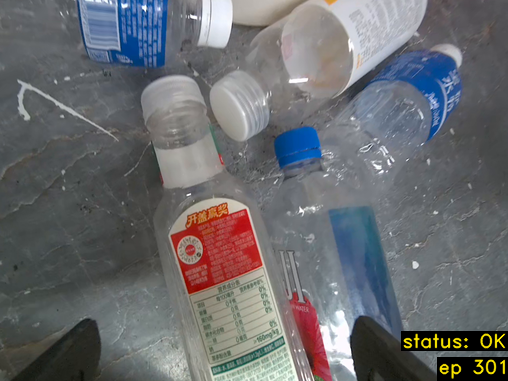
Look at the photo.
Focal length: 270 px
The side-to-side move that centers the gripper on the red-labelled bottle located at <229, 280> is 3 millimeters right.
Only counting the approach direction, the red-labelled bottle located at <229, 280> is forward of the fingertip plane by 36 millimeters.
